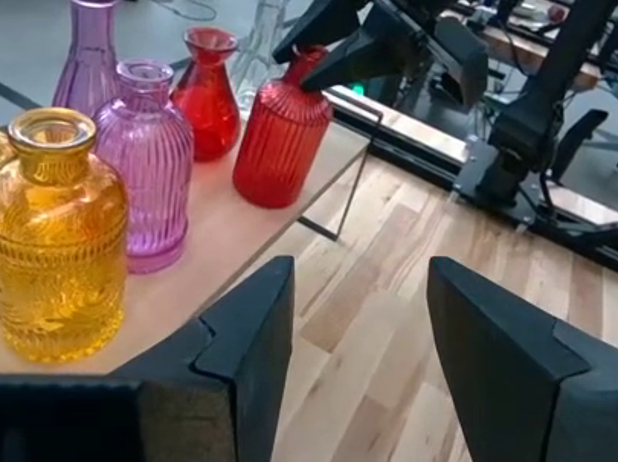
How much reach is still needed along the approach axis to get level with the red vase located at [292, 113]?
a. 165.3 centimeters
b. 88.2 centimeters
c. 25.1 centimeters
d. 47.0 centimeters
c.
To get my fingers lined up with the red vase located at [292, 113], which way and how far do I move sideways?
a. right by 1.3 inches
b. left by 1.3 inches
b.
